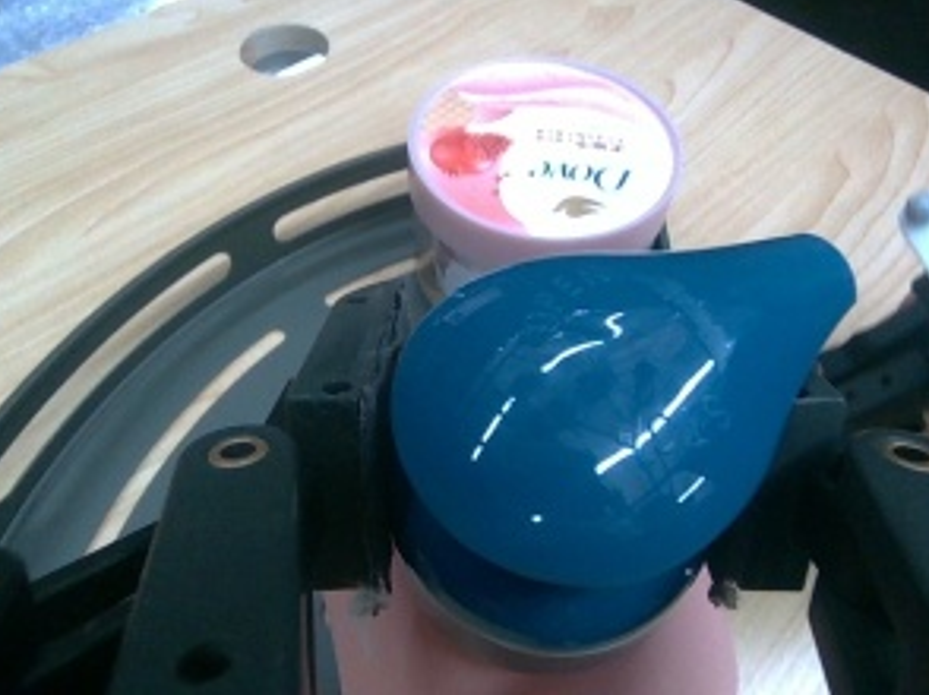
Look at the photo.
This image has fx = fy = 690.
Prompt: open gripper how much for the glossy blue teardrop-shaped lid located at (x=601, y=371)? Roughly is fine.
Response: 45 mm

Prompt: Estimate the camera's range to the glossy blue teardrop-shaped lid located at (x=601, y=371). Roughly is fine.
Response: 74 mm

